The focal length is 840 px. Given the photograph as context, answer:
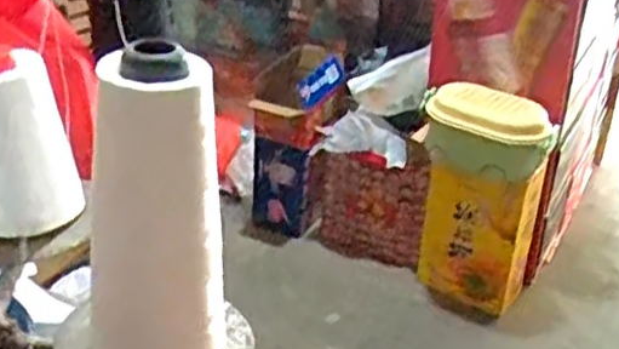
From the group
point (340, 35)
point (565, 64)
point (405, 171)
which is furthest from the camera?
point (340, 35)

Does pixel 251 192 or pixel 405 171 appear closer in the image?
pixel 405 171

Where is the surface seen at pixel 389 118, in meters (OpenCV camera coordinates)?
(0.168, -0.118, 1.761)

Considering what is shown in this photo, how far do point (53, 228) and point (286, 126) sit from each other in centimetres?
138.4

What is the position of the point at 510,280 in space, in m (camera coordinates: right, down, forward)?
(0.423, 0.223, 1.747)

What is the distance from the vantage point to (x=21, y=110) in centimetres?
47.7

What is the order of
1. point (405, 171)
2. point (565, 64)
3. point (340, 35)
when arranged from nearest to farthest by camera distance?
point (565, 64), point (405, 171), point (340, 35)

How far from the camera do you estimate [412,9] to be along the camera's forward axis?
1897 mm

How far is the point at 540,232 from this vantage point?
162.6cm

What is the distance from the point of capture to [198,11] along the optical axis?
76.10 inches

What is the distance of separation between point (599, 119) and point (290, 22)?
842 millimetres

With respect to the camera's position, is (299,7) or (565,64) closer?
(565,64)

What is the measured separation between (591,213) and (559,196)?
405 mm

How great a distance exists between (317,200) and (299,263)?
0.214 meters

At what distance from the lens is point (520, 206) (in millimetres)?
1644

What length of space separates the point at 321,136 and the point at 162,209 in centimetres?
147.7

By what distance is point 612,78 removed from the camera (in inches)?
82.27

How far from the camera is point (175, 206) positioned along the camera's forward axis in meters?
0.406

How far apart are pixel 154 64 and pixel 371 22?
1653mm

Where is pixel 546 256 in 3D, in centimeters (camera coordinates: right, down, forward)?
(57.5, 19.8, 201.2)

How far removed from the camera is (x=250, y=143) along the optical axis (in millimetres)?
2080

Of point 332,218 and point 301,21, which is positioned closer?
point 332,218

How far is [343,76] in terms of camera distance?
1957mm
